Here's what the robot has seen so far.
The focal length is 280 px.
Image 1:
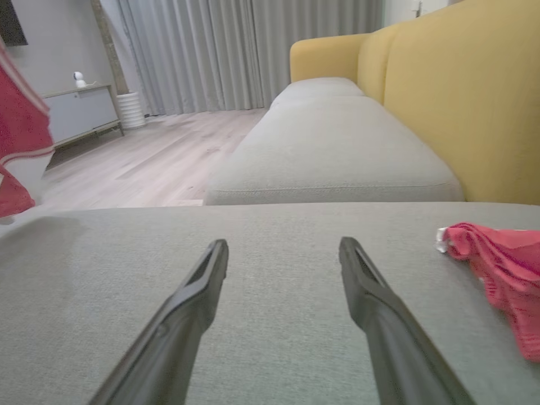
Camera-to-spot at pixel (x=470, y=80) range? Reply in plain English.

Somewhere near 58.5 centimeters.

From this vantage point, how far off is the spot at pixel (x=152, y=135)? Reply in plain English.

287.4 centimeters, roughly.

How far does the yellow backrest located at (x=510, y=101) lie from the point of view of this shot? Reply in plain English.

It's roughly 45.7 centimeters from the lens.

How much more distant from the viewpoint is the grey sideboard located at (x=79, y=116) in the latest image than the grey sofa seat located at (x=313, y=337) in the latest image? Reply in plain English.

Just about 223.8 centimeters.

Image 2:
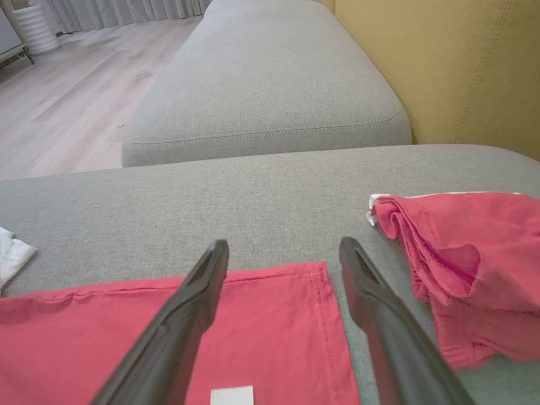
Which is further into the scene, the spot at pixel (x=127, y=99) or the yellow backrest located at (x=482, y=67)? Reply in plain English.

I think the spot at pixel (x=127, y=99).

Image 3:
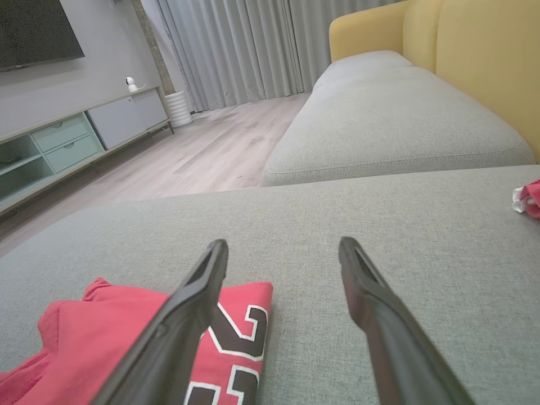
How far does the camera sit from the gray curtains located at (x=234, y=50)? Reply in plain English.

361.8 centimeters, roughly.

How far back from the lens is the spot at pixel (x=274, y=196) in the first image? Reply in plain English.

Its depth is about 57.3 centimeters.

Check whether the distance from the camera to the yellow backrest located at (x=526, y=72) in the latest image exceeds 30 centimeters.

Yes.

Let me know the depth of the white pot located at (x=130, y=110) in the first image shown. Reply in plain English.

Around 321.4 centimeters.

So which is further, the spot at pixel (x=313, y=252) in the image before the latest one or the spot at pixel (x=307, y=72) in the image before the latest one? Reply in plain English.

The spot at pixel (x=307, y=72) in the image before the latest one sits farther back.

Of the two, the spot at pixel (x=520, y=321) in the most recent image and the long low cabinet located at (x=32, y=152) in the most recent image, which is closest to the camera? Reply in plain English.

Looks like the spot at pixel (x=520, y=321) in the most recent image.

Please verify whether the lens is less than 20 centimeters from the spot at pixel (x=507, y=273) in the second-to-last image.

Yes.

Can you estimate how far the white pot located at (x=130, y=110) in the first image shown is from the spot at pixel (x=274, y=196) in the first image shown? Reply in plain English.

About 323.2 centimeters apart.

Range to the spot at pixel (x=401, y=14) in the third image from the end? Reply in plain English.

Approximately 229.6 centimeters.

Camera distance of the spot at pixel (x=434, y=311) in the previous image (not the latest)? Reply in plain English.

It's roughly 15.7 centimeters from the lens.

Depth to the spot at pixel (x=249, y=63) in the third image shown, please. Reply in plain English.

365.0 centimeters, roughly.

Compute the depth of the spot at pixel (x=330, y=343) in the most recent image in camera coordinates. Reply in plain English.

Approximately 19.0 centimeters.

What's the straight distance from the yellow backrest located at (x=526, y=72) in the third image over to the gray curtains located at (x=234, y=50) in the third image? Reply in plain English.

Close to 359.8 centimeters.

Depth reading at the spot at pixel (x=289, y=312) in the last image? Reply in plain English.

22.0 centimeters from the camera.

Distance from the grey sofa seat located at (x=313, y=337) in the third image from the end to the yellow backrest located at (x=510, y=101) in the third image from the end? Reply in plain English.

It comes to 53.1 centimeters.

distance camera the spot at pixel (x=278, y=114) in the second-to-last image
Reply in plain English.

The depth is 49.9 centimeters.

